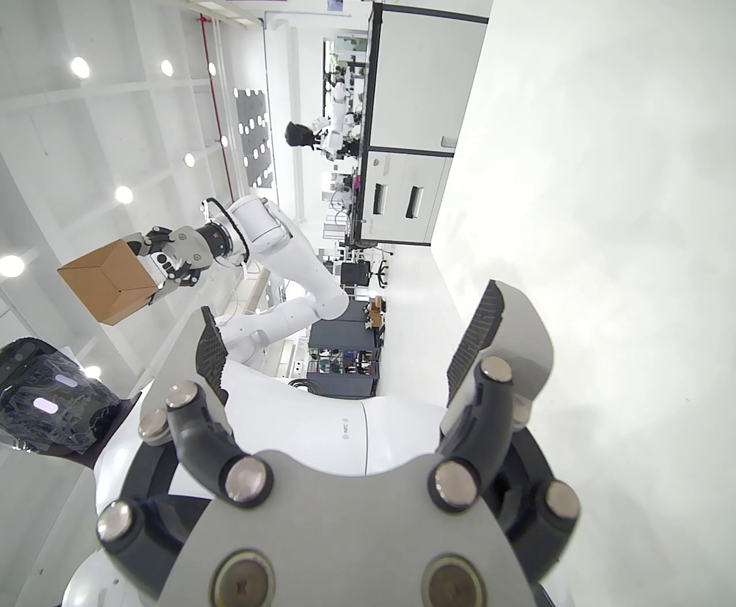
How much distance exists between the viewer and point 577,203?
0.30 meters

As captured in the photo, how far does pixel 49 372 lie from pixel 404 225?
1.04m

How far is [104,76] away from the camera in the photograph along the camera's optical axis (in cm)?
343.5

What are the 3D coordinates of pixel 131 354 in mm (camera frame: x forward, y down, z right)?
(4156, 878, -3284)

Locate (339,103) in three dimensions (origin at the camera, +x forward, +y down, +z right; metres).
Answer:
(1.799, -1.278, -0.070)

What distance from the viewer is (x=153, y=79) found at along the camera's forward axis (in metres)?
4.02

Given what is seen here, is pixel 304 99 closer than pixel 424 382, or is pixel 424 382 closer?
pixel 424 382

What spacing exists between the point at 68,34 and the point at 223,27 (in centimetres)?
333.6

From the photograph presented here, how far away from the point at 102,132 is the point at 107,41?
1221 millimetres

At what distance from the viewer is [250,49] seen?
546.6 cm

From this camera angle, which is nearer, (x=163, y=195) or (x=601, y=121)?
(x=601, y=121)

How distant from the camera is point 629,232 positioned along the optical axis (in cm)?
23.7

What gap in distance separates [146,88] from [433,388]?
565.9 cm

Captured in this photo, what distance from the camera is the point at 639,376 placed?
0.22 meters

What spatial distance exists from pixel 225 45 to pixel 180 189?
127.93 inches

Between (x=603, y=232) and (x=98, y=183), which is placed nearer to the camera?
(x=603, y=232)

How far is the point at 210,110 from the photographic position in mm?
5369

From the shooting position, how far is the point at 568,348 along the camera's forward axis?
30.6cm

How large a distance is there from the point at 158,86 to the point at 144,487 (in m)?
5.96

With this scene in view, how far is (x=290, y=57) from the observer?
5566 mm

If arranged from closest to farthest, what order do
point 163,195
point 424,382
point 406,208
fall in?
point 406,208, point 424,382, point 163,195

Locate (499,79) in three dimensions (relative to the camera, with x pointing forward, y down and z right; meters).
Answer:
(0.478, -0.399, 0.276)

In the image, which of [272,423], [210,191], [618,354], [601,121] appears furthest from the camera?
[210,191]
